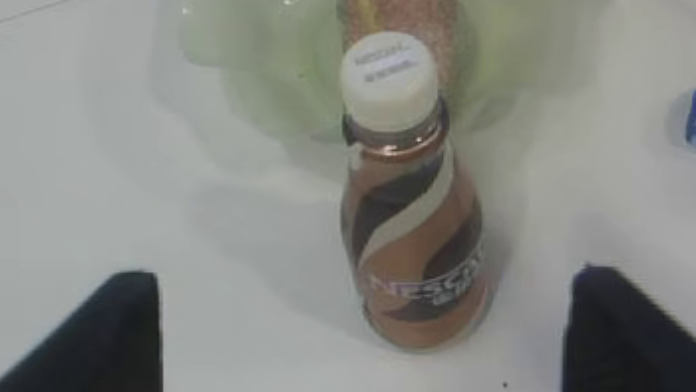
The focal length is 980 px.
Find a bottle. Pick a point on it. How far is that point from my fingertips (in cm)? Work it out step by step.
Where the fingertips would meet: pixel (362, 339), depth ≈ 12.0 cm
Bottle: pixel (410, 201), depth ≈ 34.6 cm
Ahead = object depth - fingertip depth = 34.6 - 12.0 = 22.6 cm
Right of the fingertips ≈ 2.1 cm
Down from the fingertips ≈ 1.1 cm
Straight-line distance = √(ahead² + right² + down²) = √(22.6² + 2.1² + 1.1²) = 22.7 cm
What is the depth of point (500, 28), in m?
0.531
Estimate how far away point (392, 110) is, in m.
0.315
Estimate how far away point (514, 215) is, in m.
0.462
